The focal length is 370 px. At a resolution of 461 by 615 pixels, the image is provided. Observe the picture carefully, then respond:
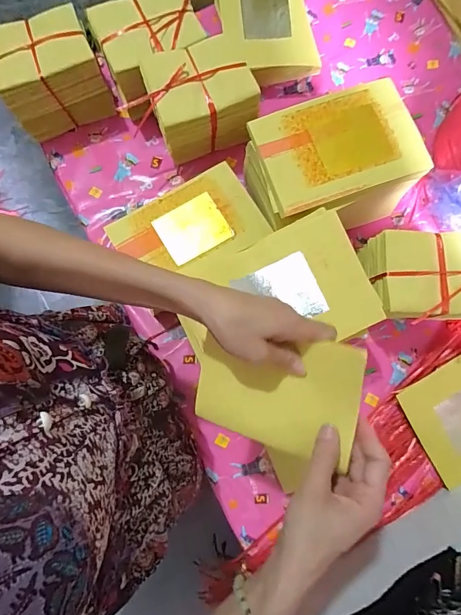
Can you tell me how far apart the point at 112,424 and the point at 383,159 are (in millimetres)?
495

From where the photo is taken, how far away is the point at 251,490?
58.3 cm

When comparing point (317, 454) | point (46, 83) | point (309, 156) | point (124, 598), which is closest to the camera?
point (317, 454)

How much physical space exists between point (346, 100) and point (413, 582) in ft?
2.088

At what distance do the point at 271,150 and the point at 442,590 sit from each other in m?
0.587

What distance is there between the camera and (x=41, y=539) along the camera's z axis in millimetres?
190

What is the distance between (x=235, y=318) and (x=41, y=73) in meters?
0.553

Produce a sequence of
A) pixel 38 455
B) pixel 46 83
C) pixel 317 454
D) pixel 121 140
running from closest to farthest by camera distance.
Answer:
pixel 38 455, pixel 317 454, pixel 46 83, pixel 121 140

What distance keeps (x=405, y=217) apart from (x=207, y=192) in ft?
1.206

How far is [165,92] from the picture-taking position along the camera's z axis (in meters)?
0.570

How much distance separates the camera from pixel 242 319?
12.04 inches

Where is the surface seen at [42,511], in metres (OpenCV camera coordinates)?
(-0.102, 0.111, 0.199)

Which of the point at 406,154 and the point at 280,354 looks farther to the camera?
the point at 406,154

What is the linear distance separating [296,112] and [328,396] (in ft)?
1.367

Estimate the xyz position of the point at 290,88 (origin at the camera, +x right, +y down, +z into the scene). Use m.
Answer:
(0.121, -0.437, 0.733)

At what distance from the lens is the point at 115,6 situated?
1.918 ft

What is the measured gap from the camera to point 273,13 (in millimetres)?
680

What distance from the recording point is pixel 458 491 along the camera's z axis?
0.570 m

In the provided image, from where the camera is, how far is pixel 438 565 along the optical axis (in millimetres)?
435

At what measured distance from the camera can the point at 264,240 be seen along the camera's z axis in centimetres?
50.5

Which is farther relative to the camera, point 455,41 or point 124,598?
point 455,41

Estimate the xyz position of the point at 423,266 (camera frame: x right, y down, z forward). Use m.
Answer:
(0.272, -0.057, 0.517)

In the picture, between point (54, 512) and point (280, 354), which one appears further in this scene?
point (280, 354)
